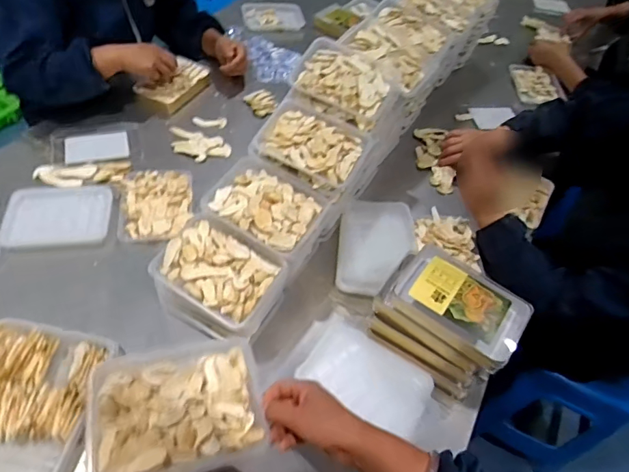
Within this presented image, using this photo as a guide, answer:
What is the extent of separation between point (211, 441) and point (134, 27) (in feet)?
3.685

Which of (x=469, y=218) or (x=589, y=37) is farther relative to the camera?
(x=589, y=37)

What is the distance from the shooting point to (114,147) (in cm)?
103.3

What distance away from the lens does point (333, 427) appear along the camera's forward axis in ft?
1.595

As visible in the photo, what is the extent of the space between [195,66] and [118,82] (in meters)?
0.208

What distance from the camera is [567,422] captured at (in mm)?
1476

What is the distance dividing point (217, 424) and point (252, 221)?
329mm

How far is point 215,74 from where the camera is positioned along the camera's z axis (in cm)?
125.3

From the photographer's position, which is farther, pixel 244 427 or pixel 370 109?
pixel 370 109

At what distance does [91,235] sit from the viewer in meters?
0.876

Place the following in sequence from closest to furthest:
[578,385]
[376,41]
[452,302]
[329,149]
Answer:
[452,302], [329,149], [376,41], [578,385]

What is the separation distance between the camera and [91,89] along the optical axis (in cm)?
104.2

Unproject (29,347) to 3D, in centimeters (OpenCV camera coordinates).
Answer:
(-44.2, 17.2, 71.3)

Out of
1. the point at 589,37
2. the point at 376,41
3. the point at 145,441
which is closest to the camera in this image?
the point at 145,441

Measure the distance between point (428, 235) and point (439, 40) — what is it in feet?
1.414

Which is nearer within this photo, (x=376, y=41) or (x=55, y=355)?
(x=55, y=355)

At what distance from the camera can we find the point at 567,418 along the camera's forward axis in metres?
1.470

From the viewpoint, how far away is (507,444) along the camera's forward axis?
1.408 meters

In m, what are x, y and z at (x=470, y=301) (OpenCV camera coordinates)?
(0.225, 0.095, 0.666)

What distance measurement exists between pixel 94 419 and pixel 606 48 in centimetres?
164.0

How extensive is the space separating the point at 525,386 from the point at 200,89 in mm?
1154

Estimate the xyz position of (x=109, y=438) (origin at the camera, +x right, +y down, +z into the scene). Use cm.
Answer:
(-21.5, 21.2, 48.1)

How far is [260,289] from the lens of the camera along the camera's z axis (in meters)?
0.706
